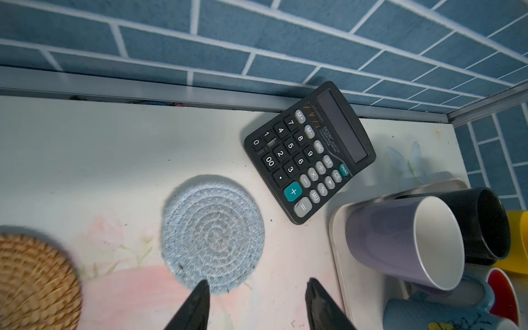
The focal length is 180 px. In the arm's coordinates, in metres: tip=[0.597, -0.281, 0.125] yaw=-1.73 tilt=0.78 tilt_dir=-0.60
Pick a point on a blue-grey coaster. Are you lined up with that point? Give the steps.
Blue-grey coaster: pixel (213, 223)
Going straight down, the gripper lands at: (214, 255)
Error right in the image ≈ -0.002 m
Error up in the image ≈ 0.029 m
Image right, in the arm's axes = (cos(yaw), sin(yaw)) = (cos(-1.73), sin(-1.73)) = (-0.159, -0.987)
Image up, in the arm's axes = (-sin(yaw), cos(yaw)) = (0.987, -0.159)
Move = error right · image right + error up · image up = -0.002 · (-0.159, -0.987) + 0.029 · (0.987, -0.159) = (0.029, -0.003) m
Target = tip + move = (0.597, -0.281) + (0.029, -0.003) = (0.626, -0.284) m
Length of the move = √(0.029² + (-0.003)²) = 0.029 m
Lined up (within 0.02 m)? 0.029 ≥ 0.02, so no
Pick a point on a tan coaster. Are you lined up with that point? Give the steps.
Tan coaster: pixel (39, 282)
Going straight down, the gripper lands at: (214, 255)
Error right in the image ≈ -0.131 m
Error up in the image ≈ -0.011 m
Image right, in the arm's axes = (cos(yaw), sin(yaw)) = (cos(-1.73), sin(-1.73)) = (-0.159, -0.987)
Image up, in the arm's axes = (-sin(yaw), cos(yaw)) = (0.987, -0.159)
Move = error right · image right + error up · image up = -0.131 · (-0.159, -0.987) + (-0.011) · (0.987, -0.159) = (0.010, 0.131) m
Target = tip + move = (0.597, -0.281) + (0.010, 0.131) = (0.607, -0.150) m
Length of the move = √(0.010² + 0.131²) = 0.131 m
Lined up (within 0.02 m)? 0.131 ≥ 0.02, so no
